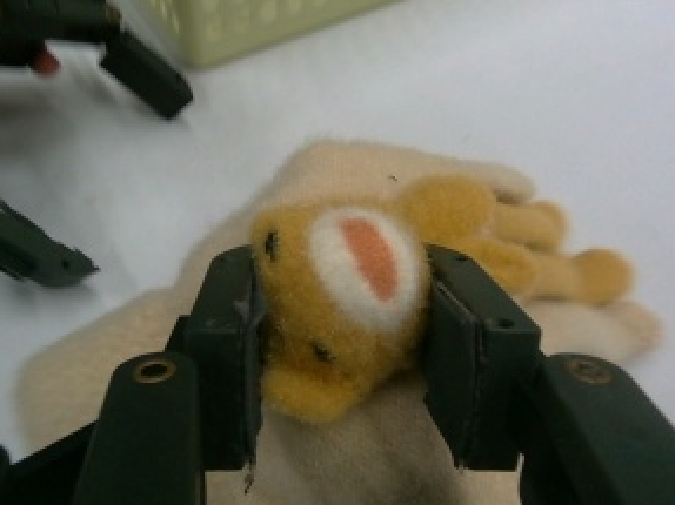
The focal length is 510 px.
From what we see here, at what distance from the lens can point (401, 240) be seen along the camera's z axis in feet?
0.305

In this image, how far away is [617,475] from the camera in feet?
0.176

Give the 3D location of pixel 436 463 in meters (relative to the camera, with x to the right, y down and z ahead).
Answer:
(0.023, 0.050, 0.123)

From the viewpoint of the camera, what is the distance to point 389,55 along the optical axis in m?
0.271

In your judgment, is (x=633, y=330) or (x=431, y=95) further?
(x=431, y=95)

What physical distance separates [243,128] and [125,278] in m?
0.090

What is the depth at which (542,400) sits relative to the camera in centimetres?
7.0

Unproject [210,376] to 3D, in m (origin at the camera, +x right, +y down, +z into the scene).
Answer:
(-0.018, 0.018, 0.073)

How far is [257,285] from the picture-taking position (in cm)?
9.0

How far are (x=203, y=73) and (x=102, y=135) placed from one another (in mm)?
61

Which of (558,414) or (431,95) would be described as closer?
(558,414)

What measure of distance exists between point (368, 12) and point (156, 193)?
16.4 cm

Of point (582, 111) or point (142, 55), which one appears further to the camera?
point (582, 111)

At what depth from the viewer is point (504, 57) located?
27.6 cm

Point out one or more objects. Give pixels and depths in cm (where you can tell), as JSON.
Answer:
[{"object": "mitten", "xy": [97, 362]}, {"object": "small yellow plush toy", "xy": [344, 313], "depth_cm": 8.6}]

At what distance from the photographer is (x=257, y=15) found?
0.816ft

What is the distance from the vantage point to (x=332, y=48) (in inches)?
10.67

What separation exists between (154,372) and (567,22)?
1.019 feet
